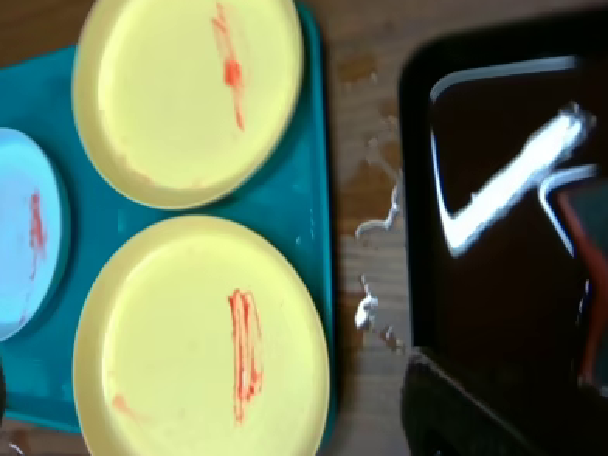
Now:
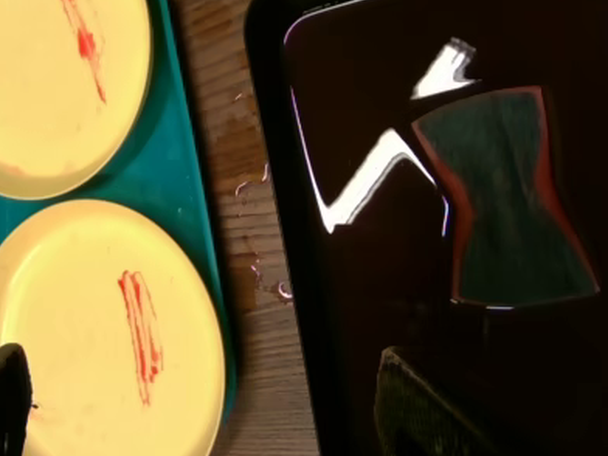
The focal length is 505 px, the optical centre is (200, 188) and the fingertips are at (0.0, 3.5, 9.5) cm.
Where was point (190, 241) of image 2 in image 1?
[306, 271]
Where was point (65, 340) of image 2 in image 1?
[168, 345]
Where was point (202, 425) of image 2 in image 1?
[296, 453]
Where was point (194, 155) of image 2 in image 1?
[324, 192]
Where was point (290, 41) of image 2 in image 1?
[440, 95]
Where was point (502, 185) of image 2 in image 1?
out of view
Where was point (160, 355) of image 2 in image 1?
[260, 377]
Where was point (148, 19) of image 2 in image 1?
[299, 57]
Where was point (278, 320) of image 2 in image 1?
[383, 365]
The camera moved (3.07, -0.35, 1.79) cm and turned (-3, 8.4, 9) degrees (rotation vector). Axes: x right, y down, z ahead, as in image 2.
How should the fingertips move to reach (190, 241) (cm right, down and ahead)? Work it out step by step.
In image 1: (306, 271)
Lens distortion: small
With the camera's turn undone = (306, 271) rotated by (3, -8.4, -9) degrees = (240, 231)
Disparity in x = 240 - 190 = 50 px
Pixels from centre = 240 - 200 = 40 px
Depth = (focal length * move right - pixels from centre * move ahead) / disparity = (505 * 3.07 - 40 * 1.79) / 50 = (1550.35 - 71.6) / 50 = 1478.75 / 50 = 29.6 cm
Right of the camera = (x - centre x) * depth / focal length = (190 - 200) * 29.6 / 505 = -0.6 cm
Down from the camera = (y - centre y) * depth / focal length = (241 - 188) * 29.6 / 505 = 3.1 cm
Offset = (right, down, depth) - fingertips = (-0.6, 3.1, 29.6) - (0.0, 3.5, 9.5) = (-0.6, -0.4, 20.1) cm
Is that point where the fingertips would close? no
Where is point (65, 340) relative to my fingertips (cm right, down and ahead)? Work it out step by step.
In image 1: (168, 345)
Lens distortion: small
With the camera's turn undone = (168, 345) rotated by (3, -8.4, -9) degrees = (117, 328)
Disparity in x = 117 - 65 = 52 px
Pixels from centre = 117 - 200 = -83 px
Depth = (focal length * move right - pixels from centre * move ahead) / disparity = (505 * 3.07 - (-83) * 1.79) / 52 = (1550.35 - (-148.57)) / 52 = 1698.92 / 52 = 32.7 cm
Right of the camera = (x - centre x) * depth / focal length = (65 - 200) * 32.7 / 505 = -8.7 cm
Down from the camera = (y - centre y) * depth / focal length = (340 - 188) * 32.7 / 505 = 9.8 cm
Offset = (right, down, depth) - fingertips = (-8.7, 9.8, 32.7) - (0.0, 3.5, 9.5) = (-8.7, 6.3, 23.2) cm
Is that point where the fingertips would close? no
